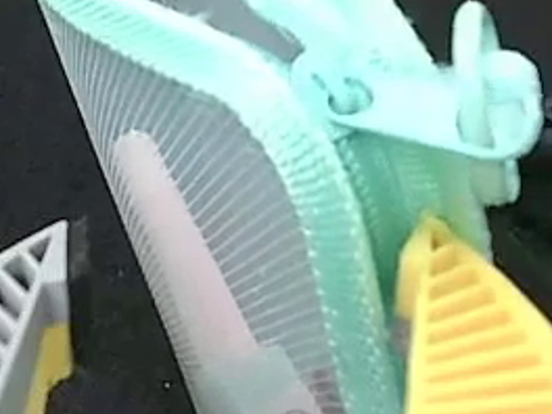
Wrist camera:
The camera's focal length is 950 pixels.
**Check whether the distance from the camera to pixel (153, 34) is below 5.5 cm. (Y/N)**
N

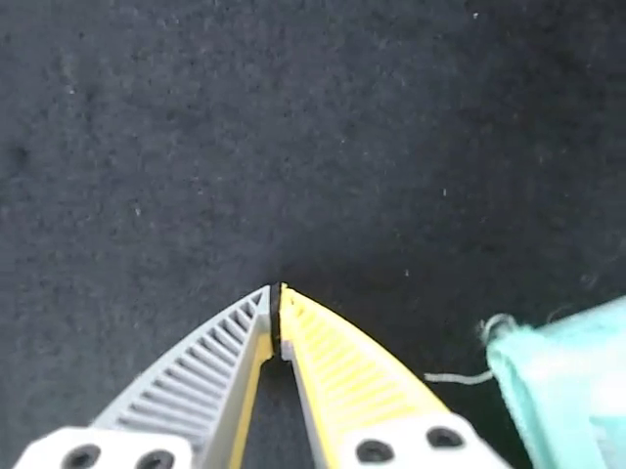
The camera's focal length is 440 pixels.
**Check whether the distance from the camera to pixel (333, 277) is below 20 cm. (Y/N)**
Y

